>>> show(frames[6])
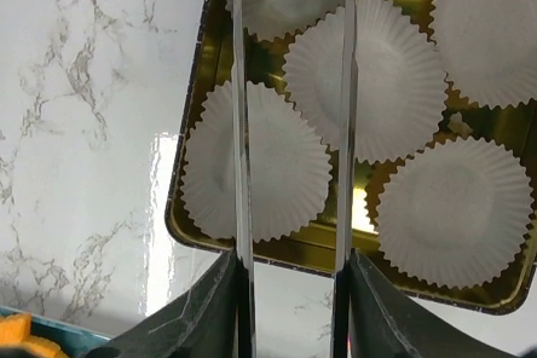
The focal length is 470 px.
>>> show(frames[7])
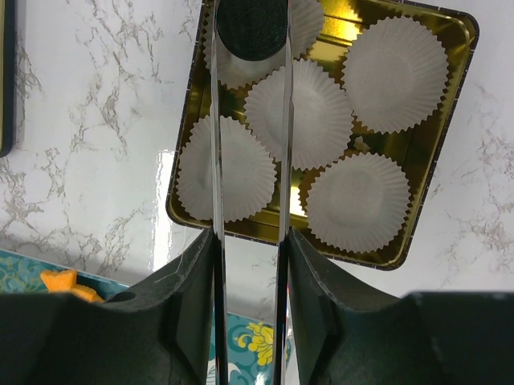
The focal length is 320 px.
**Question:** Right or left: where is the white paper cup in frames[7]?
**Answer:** Right

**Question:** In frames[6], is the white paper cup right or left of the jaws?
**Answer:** Right

